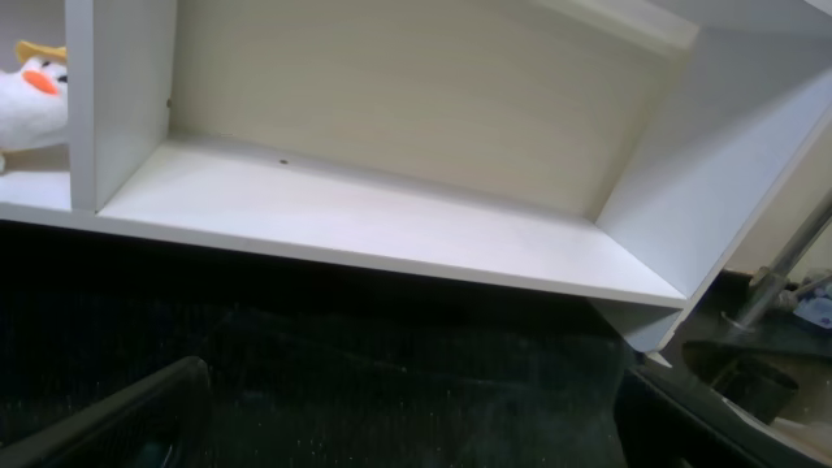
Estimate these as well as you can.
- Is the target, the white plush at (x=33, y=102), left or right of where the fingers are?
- Left.
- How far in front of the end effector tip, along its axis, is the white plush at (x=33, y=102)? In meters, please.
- 0.188 m.
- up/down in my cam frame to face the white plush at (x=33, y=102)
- Up.
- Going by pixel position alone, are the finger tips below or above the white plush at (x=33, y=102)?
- Below.
